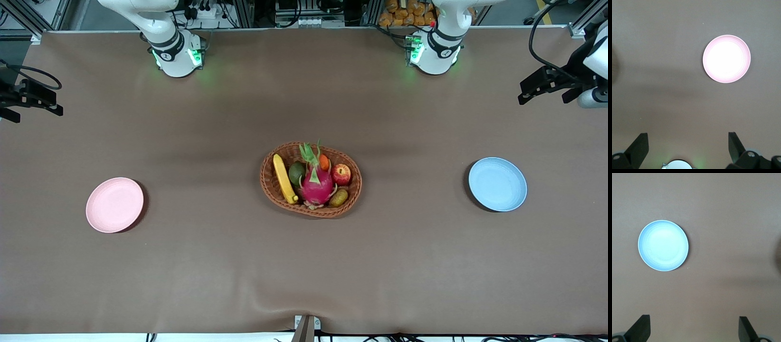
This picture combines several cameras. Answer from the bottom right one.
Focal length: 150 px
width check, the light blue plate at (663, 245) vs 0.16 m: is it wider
Yes.
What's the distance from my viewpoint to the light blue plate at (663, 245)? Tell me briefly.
It's about 0.609 m away.
